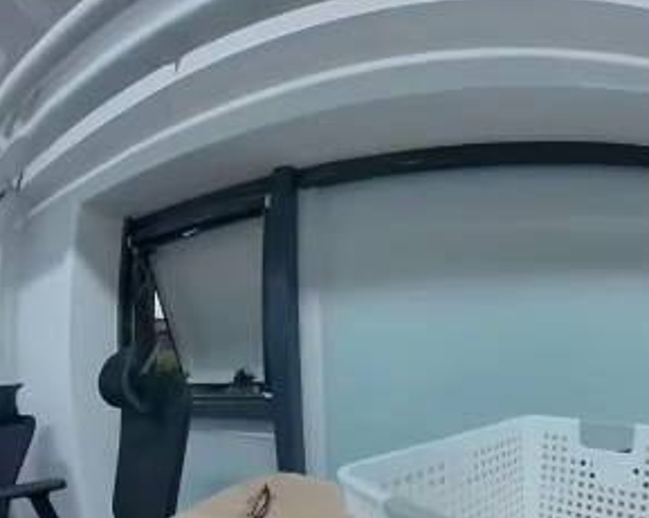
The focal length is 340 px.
[request] Roughly how far is the basket at <540, 485> from pixel <389, 346> in the actual scene? Use cm.
[reply] About 83.1 cm.
[request] Can you tell how far pixel <165, 415> is from the camera? Use cm.
[reply] About 84.7 cm.
[request] How much distance lies between pixel <367, 391> and pixel <607, 350>, point to point? Use cm.
[reply] About 88.5 cm.
[request] what is distance of pixel <129, 422> to the camera
Use cm.
[reply] About 103.3 cm.
[request] Looking at this photo, what's the depth of the basket at <540, 485>? Use cm.
[reply] About 35.2 cm.
[request] How far into the scene is pixel <367, 391>, counting from the camera? Use cm.
[reply] About 116.9 cm.
[request] Q: distance between pixel <328, 79> and pixel <129, 422>? Use cm.
[reply] About 127.7 cm.
